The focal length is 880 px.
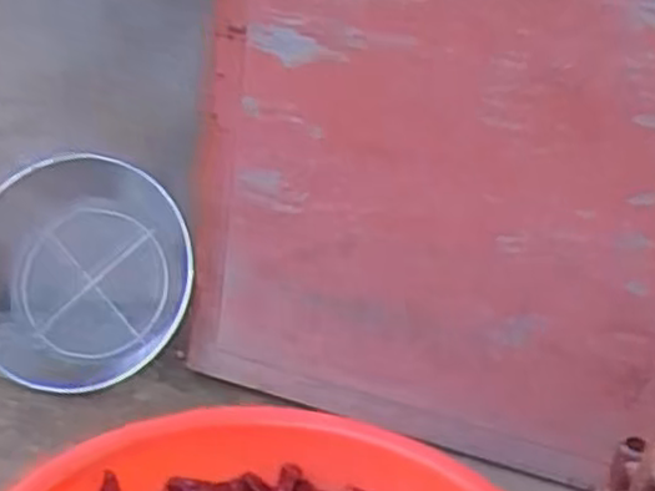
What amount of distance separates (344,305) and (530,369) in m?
0.273

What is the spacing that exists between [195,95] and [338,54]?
0.788 ft

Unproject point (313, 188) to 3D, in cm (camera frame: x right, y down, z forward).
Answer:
(-1.9, -7.7, 119.6)

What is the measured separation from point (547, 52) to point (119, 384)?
78.8cm

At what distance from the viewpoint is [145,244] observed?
140.3 centimetres

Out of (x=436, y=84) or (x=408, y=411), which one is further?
(x=408, y=411)

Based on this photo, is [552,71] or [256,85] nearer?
[552,71]

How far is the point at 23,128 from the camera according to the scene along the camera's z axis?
1392mm

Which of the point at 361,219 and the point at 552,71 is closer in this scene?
the point at 552,71

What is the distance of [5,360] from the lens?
142.7cm

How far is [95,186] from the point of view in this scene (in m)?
1.397

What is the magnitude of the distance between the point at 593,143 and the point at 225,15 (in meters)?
0.508

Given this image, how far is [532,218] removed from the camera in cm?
112.8

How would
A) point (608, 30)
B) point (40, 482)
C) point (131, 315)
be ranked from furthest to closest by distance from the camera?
point (131, 315)
point (608, 30)
point (40, 482)

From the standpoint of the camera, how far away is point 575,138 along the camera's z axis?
1.076 m

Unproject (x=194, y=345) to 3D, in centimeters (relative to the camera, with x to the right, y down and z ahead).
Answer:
(-21.6, 16.2, 141.2)

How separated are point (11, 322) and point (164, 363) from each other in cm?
26.0

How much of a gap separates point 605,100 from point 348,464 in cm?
52.4

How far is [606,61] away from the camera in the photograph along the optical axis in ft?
3.371

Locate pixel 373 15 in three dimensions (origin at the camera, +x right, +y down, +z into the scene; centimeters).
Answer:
(5.7, -28.3, 108.0)

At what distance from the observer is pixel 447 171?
112.9 centimetres

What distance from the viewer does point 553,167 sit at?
1.097m

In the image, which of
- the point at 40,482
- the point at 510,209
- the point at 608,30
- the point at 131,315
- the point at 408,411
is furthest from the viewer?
the point at 131,315
